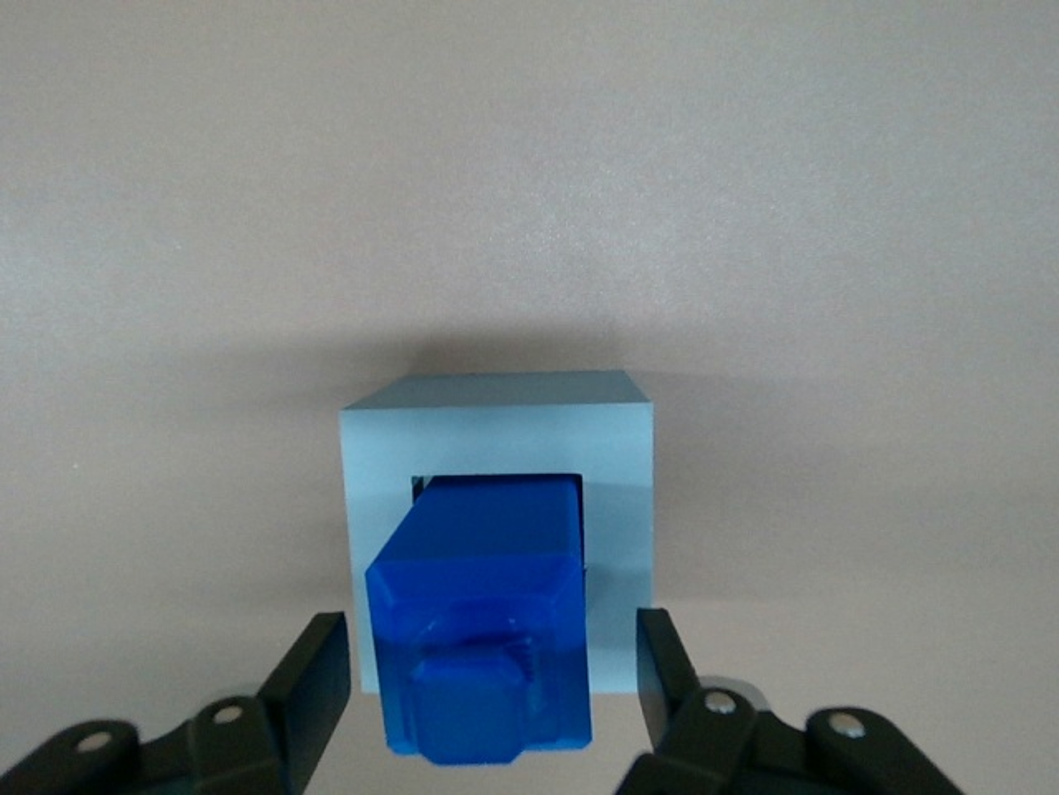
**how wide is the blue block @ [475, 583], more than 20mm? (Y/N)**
Y.

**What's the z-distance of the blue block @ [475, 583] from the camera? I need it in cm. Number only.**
13.1

